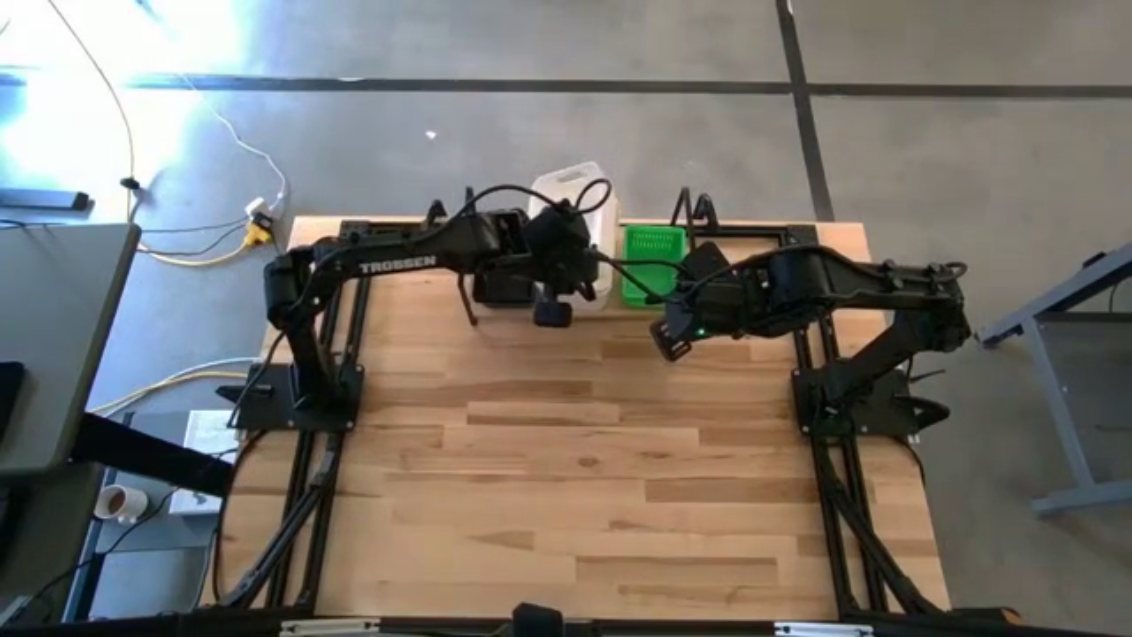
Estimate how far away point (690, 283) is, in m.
0.591
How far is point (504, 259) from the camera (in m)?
0.725
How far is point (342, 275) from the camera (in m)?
0.676
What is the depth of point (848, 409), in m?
0.910
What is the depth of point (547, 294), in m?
0.877
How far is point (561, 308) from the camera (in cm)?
85.9
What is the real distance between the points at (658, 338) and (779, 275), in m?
0.178
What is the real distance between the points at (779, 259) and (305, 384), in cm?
72.6
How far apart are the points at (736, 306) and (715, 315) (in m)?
0.026
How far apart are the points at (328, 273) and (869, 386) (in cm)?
79.8
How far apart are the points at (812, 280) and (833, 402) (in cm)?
44.6
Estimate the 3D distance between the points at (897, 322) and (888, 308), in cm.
16.0
